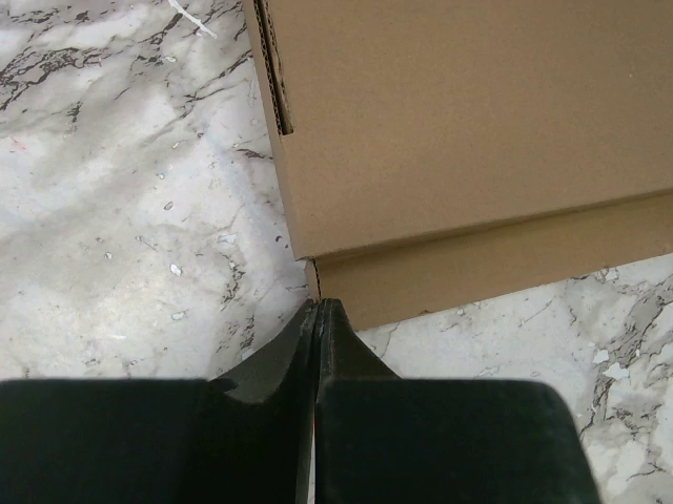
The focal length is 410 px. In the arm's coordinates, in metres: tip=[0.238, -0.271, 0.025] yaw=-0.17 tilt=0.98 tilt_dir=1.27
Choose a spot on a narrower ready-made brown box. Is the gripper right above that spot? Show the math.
Narrower ready-made brown box: at (473, 151)
Going straight down, the gripper lands at: (315, 307)
Error right in the picture: about 0.051 m
Error up in the picture: about 0.054 m
Picture right, in the arm's axes = (cos(yaw), sin(yaw)) = (cos(-0.17), sin(-0.17)) = (0.986, -0.169)
Picture up, in the arm's axes = (-sin(yaw), cos(yaw)) = (0.169, 0.986)
Move = error right * picture right + error up * picture up = 0.051 * (0.986, -0.169) + 0.054 * (0.169, 0.986) = (0.059, 0.045) m
New position = tip + move = (0.238, -0.271) + (0.059, 0.045) = (0.297, -0.226) m
Distance to move = sqrt(0.059^2 + 0.045^2) = 0.074 m
Lined up (within 0.02 m)? 0.074 >= 0.02, so no
